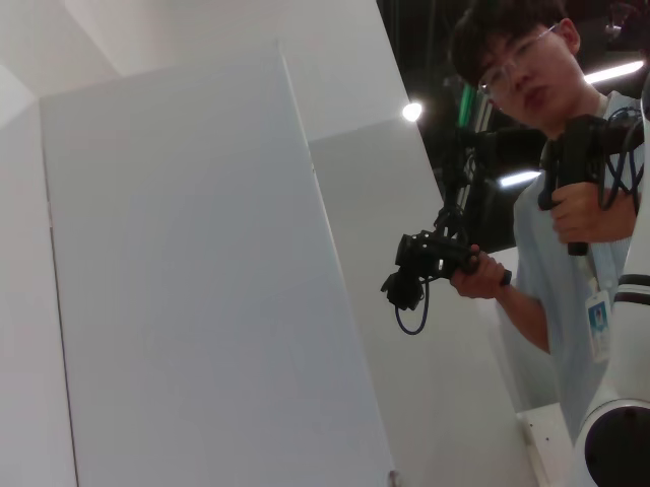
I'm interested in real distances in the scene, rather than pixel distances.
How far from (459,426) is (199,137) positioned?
1.30m

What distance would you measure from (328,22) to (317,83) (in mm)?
251

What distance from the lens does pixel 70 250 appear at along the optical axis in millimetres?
906

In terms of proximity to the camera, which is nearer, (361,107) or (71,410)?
(71,410)

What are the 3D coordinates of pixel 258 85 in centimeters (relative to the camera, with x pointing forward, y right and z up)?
(96.8, -9.4, 25.2)

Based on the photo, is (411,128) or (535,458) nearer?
(535,458)

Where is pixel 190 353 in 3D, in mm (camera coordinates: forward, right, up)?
(842, -174, -146)

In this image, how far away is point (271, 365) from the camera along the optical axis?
0.83m

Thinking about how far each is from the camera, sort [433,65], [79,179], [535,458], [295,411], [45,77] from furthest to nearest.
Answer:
[433,65], [535,458], [45,77], [79,179], [295,411]

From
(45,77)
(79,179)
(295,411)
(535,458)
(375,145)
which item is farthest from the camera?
(375,145)

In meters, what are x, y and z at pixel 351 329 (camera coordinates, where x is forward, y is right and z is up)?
(0.837, 0.045, -0.112)

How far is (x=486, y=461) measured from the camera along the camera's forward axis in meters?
1.83

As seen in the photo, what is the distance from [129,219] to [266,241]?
0.683 ft

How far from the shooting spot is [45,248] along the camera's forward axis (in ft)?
2.91

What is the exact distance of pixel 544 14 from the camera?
103.1cm

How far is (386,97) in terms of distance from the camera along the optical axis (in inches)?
85.48

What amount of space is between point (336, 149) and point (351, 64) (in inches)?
13.10

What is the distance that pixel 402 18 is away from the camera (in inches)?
215.86

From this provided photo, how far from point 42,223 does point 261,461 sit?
18.00 inches

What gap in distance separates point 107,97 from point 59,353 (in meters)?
0.40

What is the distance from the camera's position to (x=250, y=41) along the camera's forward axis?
2.29 metres

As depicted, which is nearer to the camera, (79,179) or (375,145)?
(79,179)

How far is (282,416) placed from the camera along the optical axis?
80.5cm
